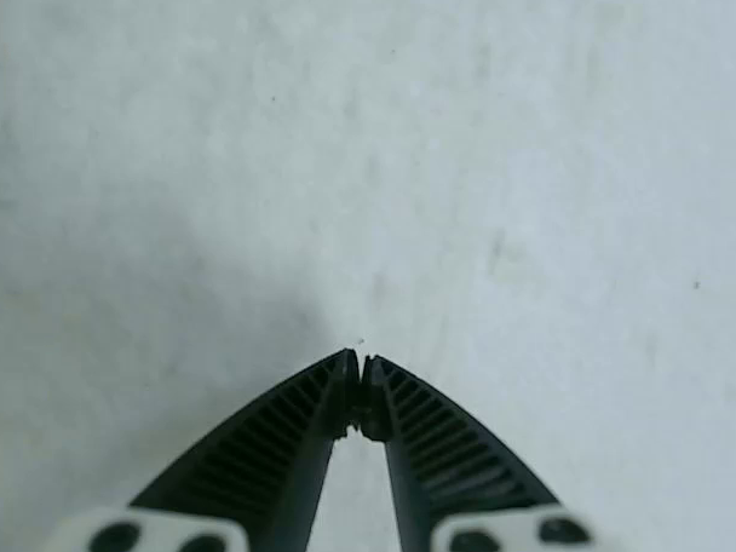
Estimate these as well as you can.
Operator: Need depth of the spot at pixel (427, 325) from the camera. Roughly is fine.
Robot: 15 cm
Operator: How much distance separates the camera from the spot at pixel (705, 119)? Roughly is fine.
Robot: 18 cm
Operator: So is the spot at pixel (372, 505) further from the camera than 10 cm, would you say?
Robot: Yes
Operator: How far is the spot at pixel (50, 421) from where the picture was taken? Roughly is fine.
Robot: 12 cm
Operator: is the camera less than 20 cm away from the spot at pixel (410, 27)
Robot: Yes
Operator: Estimate the distance between the camera and the spot at pixel (383, 305). Roughly is fine.
Robot: 14 cm
